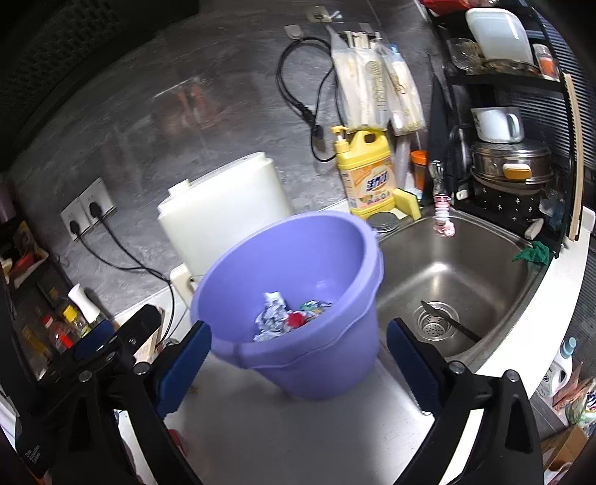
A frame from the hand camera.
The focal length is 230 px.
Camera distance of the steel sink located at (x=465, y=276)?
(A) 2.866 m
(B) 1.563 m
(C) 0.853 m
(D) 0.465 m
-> D
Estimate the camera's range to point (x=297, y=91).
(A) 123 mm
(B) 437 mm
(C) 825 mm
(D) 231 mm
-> B
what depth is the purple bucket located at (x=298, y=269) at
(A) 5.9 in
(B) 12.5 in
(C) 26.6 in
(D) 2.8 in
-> B
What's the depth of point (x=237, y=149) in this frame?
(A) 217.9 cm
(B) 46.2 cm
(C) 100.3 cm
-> B
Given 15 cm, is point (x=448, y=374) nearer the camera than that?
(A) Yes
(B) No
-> A
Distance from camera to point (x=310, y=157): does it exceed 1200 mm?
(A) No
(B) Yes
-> A
